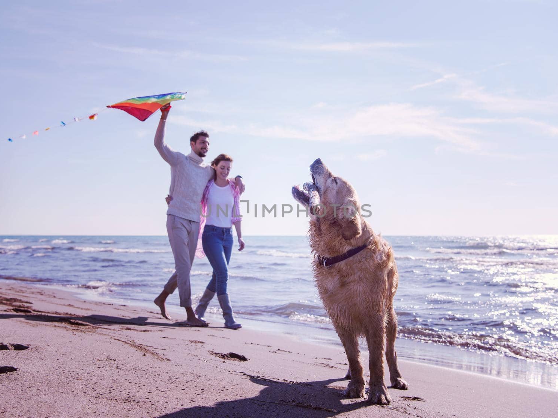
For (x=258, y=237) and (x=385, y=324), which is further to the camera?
(x=258, y=237)

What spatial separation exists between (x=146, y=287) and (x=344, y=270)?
9.57 metres

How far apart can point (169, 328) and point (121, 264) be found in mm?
15004

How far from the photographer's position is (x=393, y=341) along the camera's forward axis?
12.5ft

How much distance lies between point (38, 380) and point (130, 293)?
8545 mm

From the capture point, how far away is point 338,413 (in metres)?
2.80

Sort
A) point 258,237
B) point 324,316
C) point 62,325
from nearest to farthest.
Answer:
point 62,325
point 324,316
point 258,237

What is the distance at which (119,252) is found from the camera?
3168cm

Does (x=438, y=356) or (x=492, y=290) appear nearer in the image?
(x=438, y=356)

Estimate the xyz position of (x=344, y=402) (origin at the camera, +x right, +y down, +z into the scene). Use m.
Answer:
(0.45, 1.34, 3.10)

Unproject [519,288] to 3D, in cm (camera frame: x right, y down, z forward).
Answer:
(620, 205, 1147)

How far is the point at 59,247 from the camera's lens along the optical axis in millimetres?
37190

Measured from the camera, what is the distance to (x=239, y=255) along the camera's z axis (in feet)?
90.0

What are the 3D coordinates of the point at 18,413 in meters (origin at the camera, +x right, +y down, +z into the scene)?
(-1.24, 0.97, 2.14)

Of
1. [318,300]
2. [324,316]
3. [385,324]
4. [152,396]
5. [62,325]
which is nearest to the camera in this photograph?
[152,396]

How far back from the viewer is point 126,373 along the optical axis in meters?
2.97

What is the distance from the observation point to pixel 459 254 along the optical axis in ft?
104

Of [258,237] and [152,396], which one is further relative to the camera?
[258,237]

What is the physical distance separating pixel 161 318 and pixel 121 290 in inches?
205

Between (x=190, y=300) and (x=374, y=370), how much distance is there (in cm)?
349

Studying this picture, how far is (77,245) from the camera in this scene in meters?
41.5

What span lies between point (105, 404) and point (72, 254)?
28.0 meters

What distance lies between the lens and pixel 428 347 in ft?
19.6
